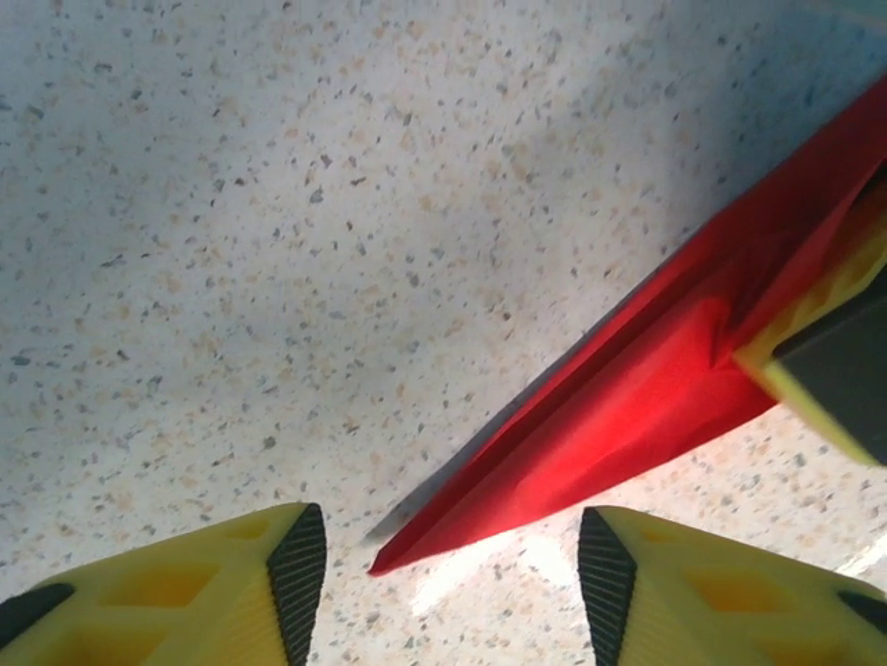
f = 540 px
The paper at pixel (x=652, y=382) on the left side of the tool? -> No
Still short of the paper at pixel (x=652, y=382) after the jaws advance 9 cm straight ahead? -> No
